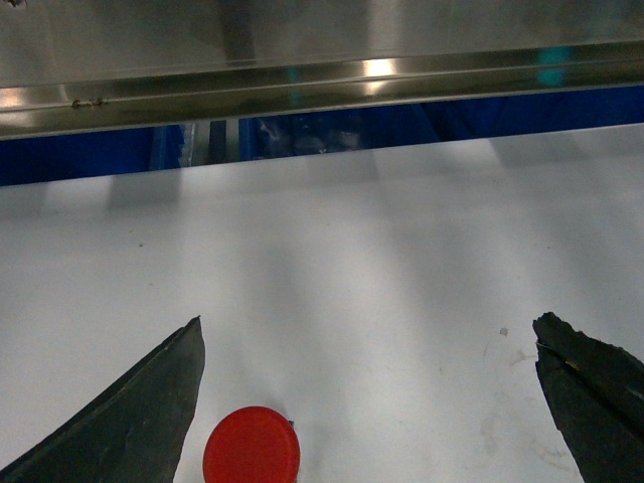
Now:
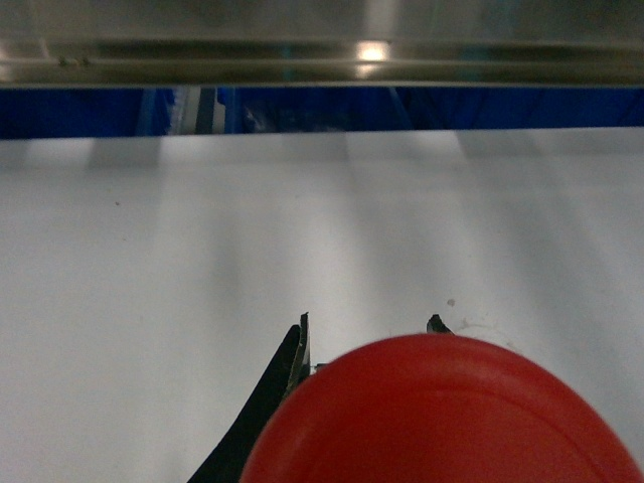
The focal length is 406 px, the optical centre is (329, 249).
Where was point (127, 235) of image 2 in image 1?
[153, 279]
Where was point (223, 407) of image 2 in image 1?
hidden
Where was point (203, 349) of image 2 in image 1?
[242, 401]
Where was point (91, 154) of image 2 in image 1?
[110, 193]
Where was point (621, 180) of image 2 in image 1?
out of view
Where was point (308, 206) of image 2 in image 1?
[340, 234]
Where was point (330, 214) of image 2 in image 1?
[365, 241]
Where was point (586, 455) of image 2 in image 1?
on the gripper
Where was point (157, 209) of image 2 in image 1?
[182, 248]
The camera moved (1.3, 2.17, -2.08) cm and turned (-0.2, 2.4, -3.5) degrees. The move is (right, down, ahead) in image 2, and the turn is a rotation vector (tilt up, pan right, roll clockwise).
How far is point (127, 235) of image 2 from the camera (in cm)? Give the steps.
Same point in image 1: (153, 279)
Lens distortion: small
Without the rotation = (153, 279) rotated by (0.2, -2.4, 3.5) degrees = (131, 267)
Parallax in y = 267 − 235 = 32 px
Pixels from centre = 267 − 249 = 18 px
Depth = (focal length × move down − pixels from centre × move ahead) / parallax = (406 × 2.17 − 18 × (-2.08)) / 32 = (881.02 − (-37.44)) / 32 = 918.46 / 32 = 28.7 cm
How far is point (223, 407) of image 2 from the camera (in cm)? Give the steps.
Same point in image 1: hidden, so can't triangulate
Depth by eye ≈ 23.9 cm
